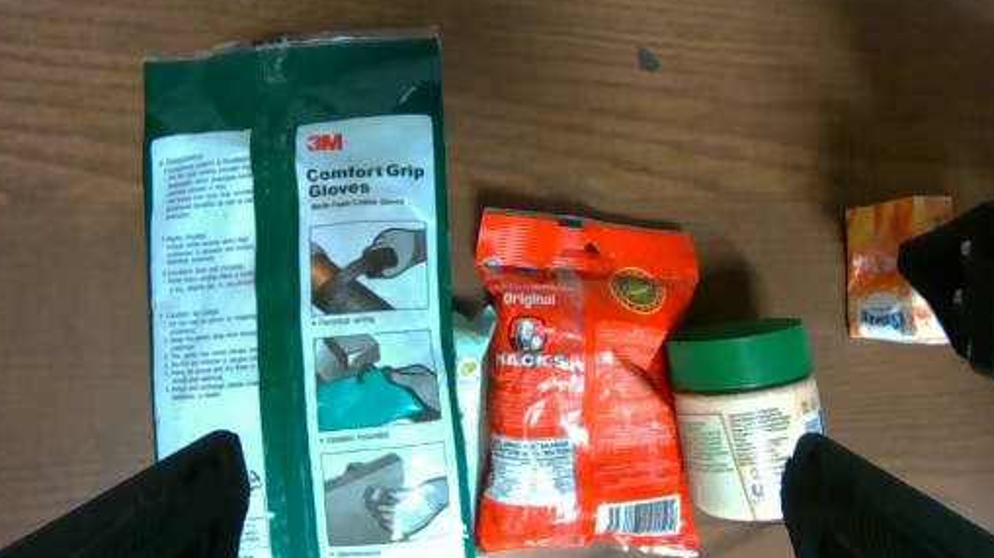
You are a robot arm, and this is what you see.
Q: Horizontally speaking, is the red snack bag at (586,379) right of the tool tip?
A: yes
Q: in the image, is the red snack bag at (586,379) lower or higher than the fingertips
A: higher
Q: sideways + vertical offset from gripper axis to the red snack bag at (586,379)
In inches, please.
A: right by 1.4 in, down by 4.4 in
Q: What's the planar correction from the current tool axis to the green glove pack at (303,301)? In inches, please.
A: left by 3.4 in, down by 2.6 in
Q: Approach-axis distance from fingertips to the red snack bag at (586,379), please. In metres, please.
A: 0.163 m
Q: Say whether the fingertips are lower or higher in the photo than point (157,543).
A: higher
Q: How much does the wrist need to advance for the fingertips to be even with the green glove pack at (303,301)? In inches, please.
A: 6.2 in
